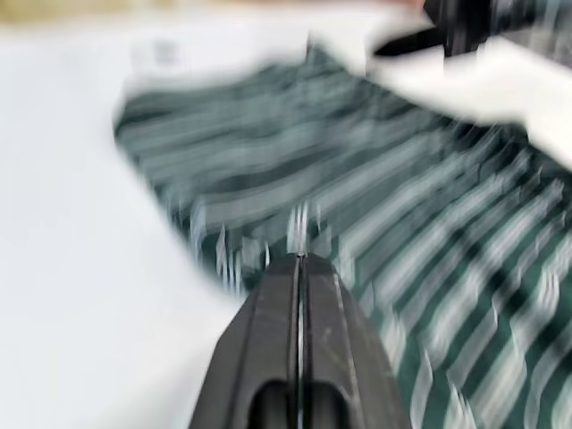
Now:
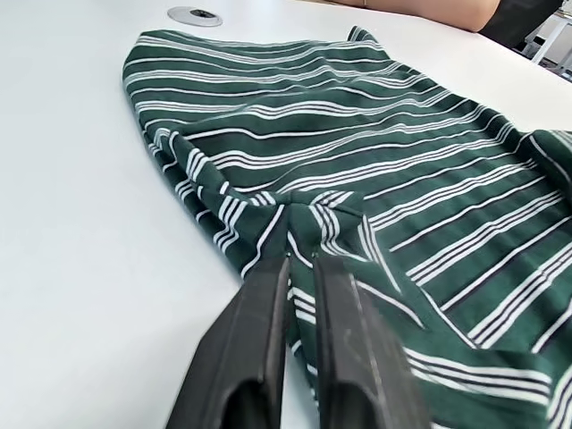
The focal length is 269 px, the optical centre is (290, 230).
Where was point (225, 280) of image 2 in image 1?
hidden
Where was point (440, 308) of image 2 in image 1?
moved
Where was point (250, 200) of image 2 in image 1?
moved
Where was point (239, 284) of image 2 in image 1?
hidden
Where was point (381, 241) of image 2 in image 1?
moved
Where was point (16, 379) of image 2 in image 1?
out of view
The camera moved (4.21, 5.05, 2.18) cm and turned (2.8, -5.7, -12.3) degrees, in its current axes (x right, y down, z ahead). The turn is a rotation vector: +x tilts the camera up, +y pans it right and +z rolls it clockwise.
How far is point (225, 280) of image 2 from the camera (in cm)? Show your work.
Same point in image 1: hidden, so can't triangulate
Estimated depth ≈ 12.8 cm
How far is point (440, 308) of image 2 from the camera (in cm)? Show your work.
Same point in image 1: it moved, so can't triangulate
Estimated depth ≈ 13.6 cm
